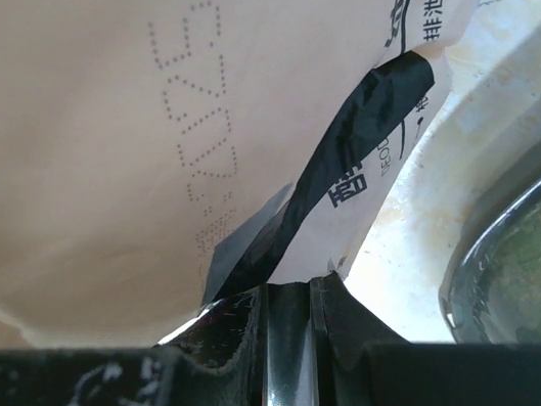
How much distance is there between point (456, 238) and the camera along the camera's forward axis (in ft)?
0.818

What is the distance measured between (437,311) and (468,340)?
7.5 centimetres

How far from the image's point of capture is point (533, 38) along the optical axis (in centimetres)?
20.2

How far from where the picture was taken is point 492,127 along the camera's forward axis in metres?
0.222

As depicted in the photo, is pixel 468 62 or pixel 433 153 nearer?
pixel 468 62

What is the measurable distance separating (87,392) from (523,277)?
18.0 centimetres

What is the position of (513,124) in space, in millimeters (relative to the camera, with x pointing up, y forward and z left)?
(41, 219, -127)

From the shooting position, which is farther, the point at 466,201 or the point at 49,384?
the point at 466,201

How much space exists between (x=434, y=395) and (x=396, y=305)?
25.8 centimetres

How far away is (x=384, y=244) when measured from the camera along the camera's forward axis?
25.8 centimetres

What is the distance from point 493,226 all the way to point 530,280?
0.026 m

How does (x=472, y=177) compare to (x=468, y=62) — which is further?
(x=472, y=177)

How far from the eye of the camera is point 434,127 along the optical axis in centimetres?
22.6

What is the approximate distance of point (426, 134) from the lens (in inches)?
9.01

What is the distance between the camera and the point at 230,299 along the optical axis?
105 mm

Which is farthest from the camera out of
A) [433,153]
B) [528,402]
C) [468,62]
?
[433,153]

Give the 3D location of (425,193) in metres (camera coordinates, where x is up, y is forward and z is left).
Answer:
(0.005, 0.242, -0.088)

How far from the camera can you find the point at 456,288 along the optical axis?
0.191 m

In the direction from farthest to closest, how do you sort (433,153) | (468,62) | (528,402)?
(433,153) → (468,62) → (528,402)

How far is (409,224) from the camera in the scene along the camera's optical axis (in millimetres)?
251

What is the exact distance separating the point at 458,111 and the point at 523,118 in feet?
0.110

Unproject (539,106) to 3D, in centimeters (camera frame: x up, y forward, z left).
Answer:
(4.9, 21.4, -13.8)

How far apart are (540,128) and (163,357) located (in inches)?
9.51
